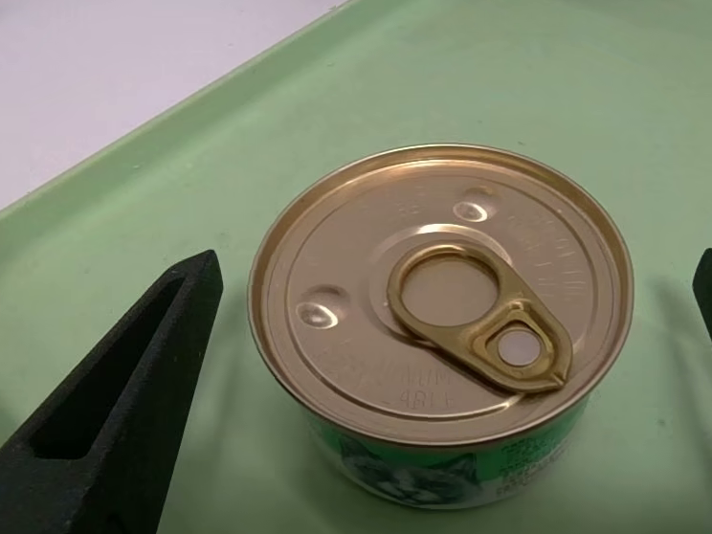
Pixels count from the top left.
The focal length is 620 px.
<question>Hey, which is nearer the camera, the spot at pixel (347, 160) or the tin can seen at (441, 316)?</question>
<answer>the tin can seen at (441, 316)</answer>
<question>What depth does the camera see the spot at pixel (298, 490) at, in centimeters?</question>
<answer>12.1 centimeters</answer>
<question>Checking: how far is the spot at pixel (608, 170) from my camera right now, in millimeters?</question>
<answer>166 millimeters</answer>
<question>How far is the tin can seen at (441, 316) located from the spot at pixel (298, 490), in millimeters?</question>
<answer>48 millimeters</answer>
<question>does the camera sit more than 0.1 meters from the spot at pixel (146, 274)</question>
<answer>yes</answer>
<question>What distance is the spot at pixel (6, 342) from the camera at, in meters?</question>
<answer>0.156 meters</answer>
